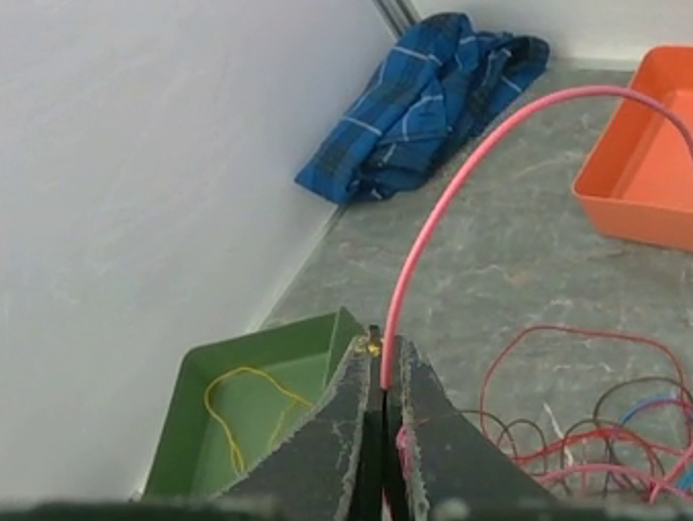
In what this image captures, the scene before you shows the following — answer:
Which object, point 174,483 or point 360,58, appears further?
point 360,58

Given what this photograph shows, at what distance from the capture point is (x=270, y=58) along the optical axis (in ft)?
2.975

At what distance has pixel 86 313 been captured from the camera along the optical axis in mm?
830

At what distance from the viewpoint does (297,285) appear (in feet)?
2.931

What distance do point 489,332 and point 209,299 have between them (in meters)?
0.355

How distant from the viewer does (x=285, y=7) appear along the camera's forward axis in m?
0.904

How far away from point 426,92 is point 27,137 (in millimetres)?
404

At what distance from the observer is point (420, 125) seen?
33.70 inches

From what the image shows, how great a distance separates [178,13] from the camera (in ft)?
2.699

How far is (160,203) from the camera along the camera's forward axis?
2.809 ft

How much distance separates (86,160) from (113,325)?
176 mm

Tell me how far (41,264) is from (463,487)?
771mm

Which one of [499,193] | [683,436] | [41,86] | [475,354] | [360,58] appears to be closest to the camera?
[683,436]

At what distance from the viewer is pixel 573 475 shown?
587mm

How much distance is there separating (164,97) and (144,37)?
2.45 inches

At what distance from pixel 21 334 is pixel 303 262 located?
0.301m

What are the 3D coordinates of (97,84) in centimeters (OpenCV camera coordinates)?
(-24.0, -17.0, 78.4)

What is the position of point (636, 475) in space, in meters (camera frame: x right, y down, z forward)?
(0.207, 0.153, 0.558)

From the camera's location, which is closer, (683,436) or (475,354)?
(683,436)

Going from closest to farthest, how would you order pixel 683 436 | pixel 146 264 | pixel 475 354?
1. pixel 683 436
2. pixel 475 354
3. pixel 146 264

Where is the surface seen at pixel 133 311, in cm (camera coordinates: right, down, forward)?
(-22.4, 5.4, 86.4)

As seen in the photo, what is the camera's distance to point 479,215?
804mm

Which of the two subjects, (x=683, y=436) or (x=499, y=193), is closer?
(x=683, y=436)
